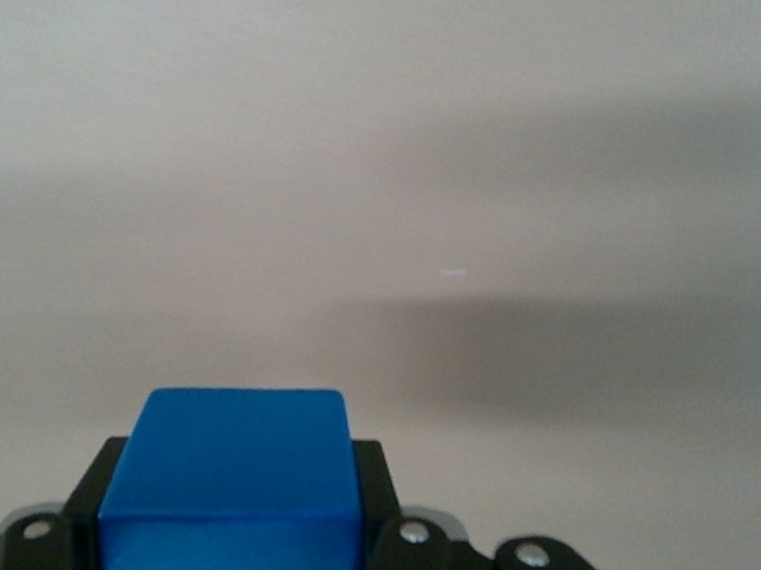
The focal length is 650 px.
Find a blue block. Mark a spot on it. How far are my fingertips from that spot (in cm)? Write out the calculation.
Where the fingertips would meet: pixel (248, 475), depth ≈ 16.4 cm
Blue block: pixel (233, 498), depth ≈ 12.8 cm
Ahead = object depth − fingertip depth = 12.8 − 16.4 = -3.6 cm
Right of the fingertips ≈ -0.1 cm
Down from the fingertips ≈ -0.8 cm
Total distance = √(ahead² + right² + down²) = √((-3.6)² + (-0.1)² + (-0.8)²) = 3.7 cm
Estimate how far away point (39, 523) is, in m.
0.116
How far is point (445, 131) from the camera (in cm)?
26.5
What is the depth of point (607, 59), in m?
0.246
